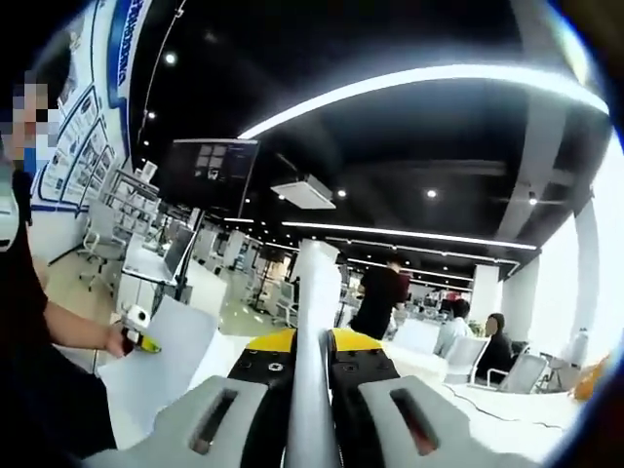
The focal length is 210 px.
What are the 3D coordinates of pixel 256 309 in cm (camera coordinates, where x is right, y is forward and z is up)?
(-127.0, 436.8, -165.4)

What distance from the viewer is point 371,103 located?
72.88 inches

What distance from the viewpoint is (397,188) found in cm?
312.3

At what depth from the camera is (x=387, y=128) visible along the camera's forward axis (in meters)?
2.100

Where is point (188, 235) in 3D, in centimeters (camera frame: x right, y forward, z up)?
(-57.2, 82.6, 0.8)

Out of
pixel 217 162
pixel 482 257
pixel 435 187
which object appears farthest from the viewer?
pixel 482 257

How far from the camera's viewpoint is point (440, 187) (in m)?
2.665

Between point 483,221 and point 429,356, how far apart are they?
3.515 meters

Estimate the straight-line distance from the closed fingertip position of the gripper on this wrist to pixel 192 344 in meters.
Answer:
0.306

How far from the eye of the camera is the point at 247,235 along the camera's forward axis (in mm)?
5233

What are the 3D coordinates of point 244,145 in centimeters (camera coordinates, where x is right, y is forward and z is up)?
(-30.4, 81.5, 40.6)

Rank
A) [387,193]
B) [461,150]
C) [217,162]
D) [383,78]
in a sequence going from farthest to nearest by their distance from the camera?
[387,193], [461,150], [383,78], [217,162]

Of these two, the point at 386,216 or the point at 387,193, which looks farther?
the point at 386,216

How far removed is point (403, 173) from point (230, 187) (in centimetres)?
265.3

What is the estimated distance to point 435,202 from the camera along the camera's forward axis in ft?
9.937

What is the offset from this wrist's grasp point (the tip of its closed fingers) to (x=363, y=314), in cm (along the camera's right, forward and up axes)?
(55.4, 200.9, -81.0)

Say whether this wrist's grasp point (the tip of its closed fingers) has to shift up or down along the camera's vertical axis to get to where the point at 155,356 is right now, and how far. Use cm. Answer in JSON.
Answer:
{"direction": "down", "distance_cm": 17.9}

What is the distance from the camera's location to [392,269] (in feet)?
7.094

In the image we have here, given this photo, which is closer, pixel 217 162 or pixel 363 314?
pixel 217 162

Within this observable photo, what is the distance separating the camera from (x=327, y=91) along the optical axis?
56.77 inches

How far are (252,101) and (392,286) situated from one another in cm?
283.2

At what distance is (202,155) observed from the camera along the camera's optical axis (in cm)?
85.1

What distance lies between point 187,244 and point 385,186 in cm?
310.9

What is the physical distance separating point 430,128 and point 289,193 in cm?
268.9

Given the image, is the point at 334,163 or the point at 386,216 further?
the point at 386,216

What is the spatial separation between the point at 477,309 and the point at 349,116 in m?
5.246

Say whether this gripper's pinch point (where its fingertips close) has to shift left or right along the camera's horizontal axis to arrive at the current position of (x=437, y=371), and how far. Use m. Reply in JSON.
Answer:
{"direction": "right", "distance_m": 0.439}
